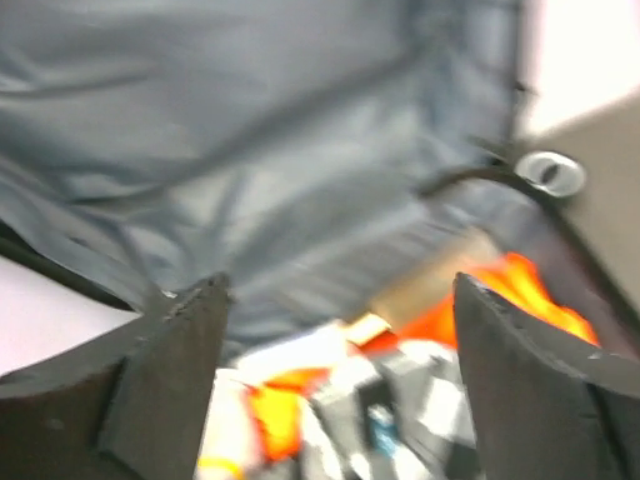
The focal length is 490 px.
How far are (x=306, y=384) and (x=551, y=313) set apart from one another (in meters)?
0.225

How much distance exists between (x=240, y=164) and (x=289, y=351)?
0.193m

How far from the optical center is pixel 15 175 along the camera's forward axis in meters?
0.393

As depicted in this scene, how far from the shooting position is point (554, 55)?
480mm

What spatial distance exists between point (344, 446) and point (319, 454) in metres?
0.022

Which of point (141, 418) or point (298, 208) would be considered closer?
point (141, 418)

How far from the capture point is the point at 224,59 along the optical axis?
1.247 feet

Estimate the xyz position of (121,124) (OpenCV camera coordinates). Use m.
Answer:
(-0.164, -0.096, 0.405)

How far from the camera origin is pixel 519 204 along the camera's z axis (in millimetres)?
427

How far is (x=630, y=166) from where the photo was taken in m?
0.485

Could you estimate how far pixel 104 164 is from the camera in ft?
1.419

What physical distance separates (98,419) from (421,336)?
0.396m

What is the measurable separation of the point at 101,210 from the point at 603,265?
1.459 ft

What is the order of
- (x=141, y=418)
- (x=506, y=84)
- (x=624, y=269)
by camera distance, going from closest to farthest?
(x=141, y=418) < (x=506, y=84) < (x=624, y=269)

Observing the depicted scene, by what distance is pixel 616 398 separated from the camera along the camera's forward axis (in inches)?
2.37

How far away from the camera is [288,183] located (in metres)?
0.488

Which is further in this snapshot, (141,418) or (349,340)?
(349,340)

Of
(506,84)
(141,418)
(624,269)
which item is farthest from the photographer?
(624,269)

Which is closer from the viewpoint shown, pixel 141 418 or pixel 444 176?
pixel 141 418

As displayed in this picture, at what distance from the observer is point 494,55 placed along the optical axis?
1.125 ft

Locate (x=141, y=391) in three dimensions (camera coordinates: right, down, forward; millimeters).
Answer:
(-32, 28, 90)

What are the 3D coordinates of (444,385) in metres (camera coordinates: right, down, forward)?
(0.095, 0.111, 0.371)

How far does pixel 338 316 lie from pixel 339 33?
0.883 ft
